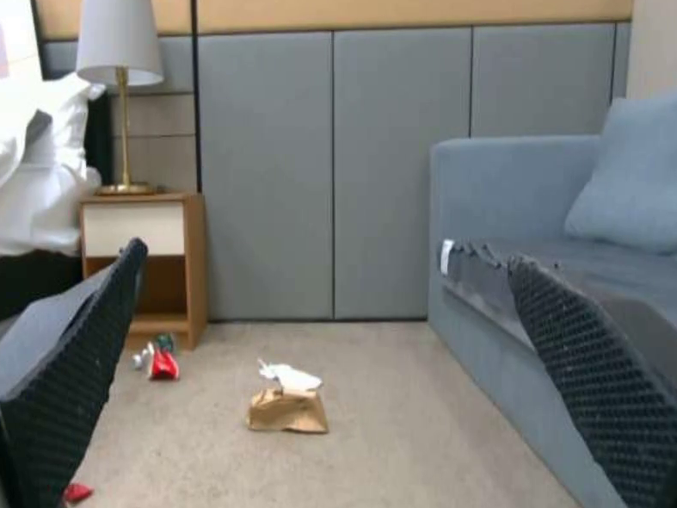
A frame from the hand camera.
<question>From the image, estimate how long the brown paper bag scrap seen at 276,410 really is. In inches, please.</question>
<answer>7.2 inches</answer>
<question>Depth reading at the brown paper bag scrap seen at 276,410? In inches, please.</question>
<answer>40.1 inches</answer>
